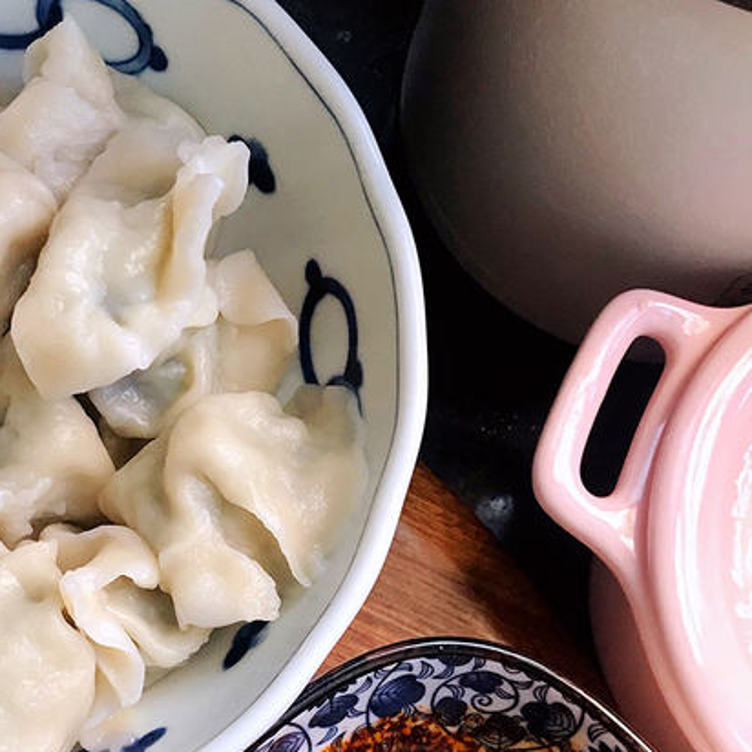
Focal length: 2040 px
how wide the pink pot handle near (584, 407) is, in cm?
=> 2.1 cm
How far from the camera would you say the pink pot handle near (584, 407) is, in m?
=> 0.380 m
